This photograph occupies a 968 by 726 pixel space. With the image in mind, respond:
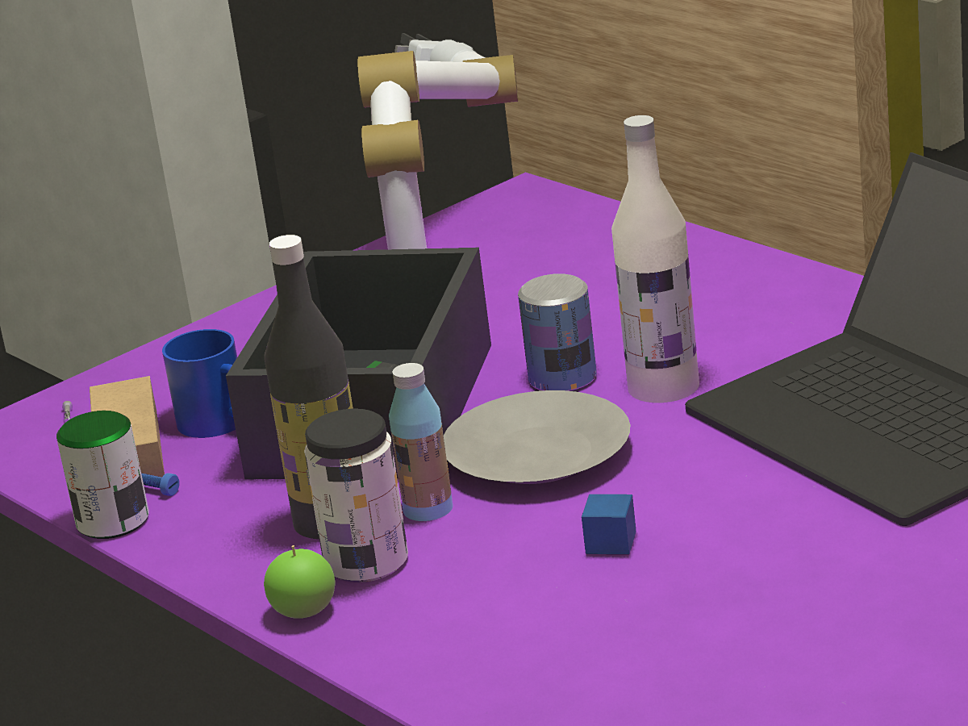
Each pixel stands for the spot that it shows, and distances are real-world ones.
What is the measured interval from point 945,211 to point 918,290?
0.087 meters

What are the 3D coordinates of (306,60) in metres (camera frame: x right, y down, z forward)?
(-0.481, -0.823, 6.593)

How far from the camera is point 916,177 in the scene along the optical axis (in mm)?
2568

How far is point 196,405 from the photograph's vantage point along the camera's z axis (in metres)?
2.571

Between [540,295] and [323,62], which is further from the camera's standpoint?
[323,62]

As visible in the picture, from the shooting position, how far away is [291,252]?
225.6cm

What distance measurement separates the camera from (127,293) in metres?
4.602

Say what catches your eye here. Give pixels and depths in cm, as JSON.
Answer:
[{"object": "laptop", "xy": [881, 372], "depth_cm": 251.4}, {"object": "mug", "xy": [201, 381], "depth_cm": 255.8}]

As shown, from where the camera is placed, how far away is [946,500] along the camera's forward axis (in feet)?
7.474

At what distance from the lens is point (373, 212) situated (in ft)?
18.279

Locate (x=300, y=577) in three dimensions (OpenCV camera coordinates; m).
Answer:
(-0.167, 0.195, 2.206)

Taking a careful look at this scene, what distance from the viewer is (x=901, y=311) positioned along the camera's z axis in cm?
255.1

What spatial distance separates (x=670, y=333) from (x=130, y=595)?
74.45 inches

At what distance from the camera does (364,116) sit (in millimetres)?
6146

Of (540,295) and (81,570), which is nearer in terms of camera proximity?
(540,295)

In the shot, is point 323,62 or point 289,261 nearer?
point 289,261

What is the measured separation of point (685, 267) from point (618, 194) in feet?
4.357

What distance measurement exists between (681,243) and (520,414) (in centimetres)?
24.5
